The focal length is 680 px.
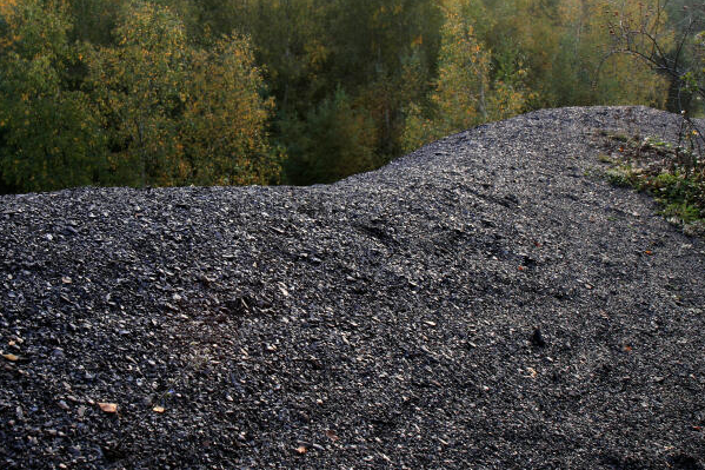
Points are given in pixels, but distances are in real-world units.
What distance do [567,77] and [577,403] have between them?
29716mm

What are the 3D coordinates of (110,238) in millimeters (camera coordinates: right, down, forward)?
(-2639, 34, 7268)

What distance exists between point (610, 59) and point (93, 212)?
3085 centimetres

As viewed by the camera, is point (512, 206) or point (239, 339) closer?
point (239, 339)

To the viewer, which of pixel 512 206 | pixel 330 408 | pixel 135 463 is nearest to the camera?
pixel 135 463

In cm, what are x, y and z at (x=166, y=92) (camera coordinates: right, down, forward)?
(-606, -464, 2144)

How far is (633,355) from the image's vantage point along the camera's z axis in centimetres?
790

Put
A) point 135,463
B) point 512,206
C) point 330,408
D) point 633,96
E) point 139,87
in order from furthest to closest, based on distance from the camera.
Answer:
point 633,96 → point 139,87 → point 512,206 → point 330,408 → point 135,463

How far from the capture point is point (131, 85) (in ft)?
69.6

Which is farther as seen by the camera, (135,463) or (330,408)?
(330,408)

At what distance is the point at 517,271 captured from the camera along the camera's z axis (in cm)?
906

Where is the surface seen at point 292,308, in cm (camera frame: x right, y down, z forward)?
(-63, 75, 711)

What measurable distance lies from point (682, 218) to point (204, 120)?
15.3 meters

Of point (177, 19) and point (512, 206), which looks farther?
point (177, 19)

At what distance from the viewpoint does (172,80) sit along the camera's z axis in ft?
70.5

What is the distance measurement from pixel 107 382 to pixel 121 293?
1213 millimetres

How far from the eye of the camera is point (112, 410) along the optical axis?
5.28m

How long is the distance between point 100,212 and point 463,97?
17.6 m

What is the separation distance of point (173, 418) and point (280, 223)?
3.52 metres

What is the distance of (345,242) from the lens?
336 inches

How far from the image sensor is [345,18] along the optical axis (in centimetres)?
3352

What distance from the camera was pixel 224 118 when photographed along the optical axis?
73.4 feet

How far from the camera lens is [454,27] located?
2390cm
